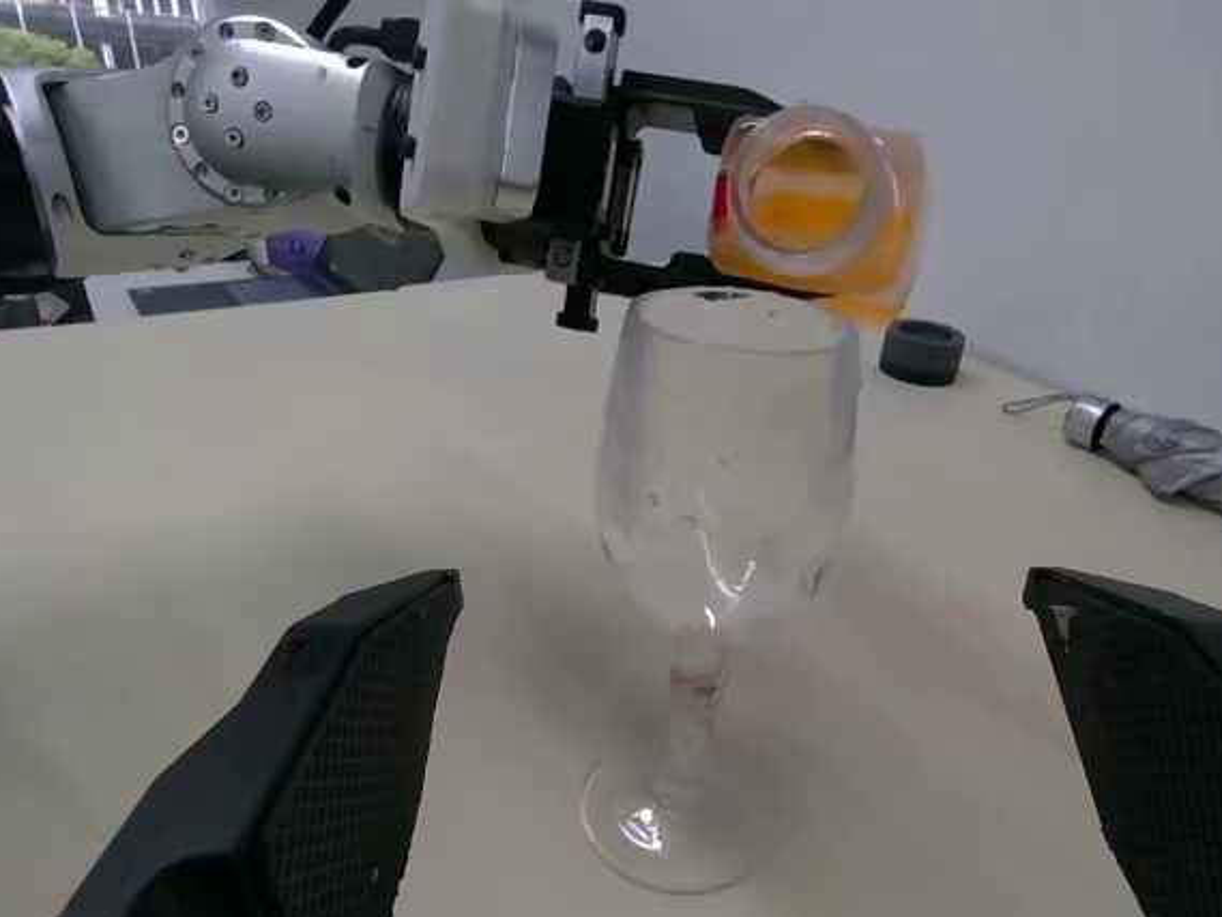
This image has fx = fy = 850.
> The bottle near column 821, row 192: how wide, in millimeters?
58 mm
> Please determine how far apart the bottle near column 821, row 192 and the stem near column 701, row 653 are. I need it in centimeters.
13.2 cm
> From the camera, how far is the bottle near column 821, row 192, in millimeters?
227 mm
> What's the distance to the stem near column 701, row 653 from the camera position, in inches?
9.6 in
